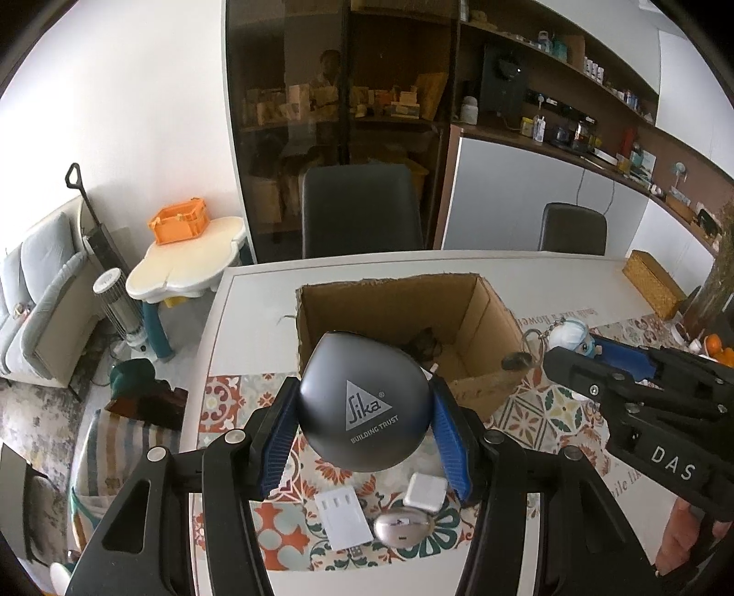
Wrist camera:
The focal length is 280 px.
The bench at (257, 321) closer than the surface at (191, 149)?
yes
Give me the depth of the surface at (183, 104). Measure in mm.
872 mm
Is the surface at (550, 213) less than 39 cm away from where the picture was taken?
no
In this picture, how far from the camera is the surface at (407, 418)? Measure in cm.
9.8 cm
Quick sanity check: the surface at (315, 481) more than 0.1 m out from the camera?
yes
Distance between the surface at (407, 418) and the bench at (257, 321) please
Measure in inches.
17.3 in
